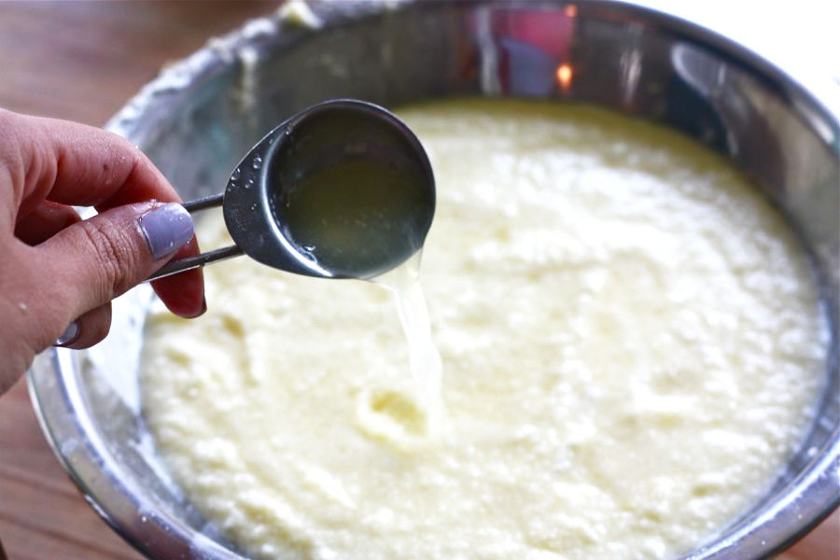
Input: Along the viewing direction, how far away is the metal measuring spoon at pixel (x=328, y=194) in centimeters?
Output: 31.2 centimeters.
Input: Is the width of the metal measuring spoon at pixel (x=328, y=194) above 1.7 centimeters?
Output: Yep.
